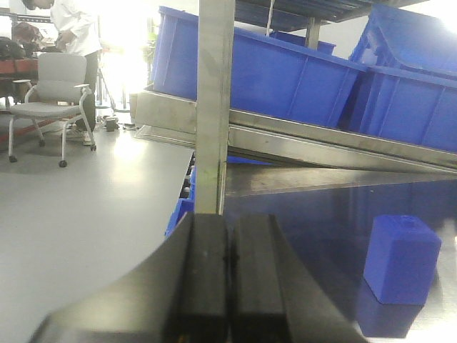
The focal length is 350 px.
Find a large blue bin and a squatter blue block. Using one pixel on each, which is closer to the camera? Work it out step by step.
Large blue bin: at (402, 105), depth ≈ 74.7 cm
Squatter blue block: at (403, 248), depth ≈ 31.1 cm
Depths: 31.1 < 74.7
Closer: squatter blue block
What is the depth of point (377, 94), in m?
0.741
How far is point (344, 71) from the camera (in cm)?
77.1
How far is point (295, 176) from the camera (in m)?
0.658
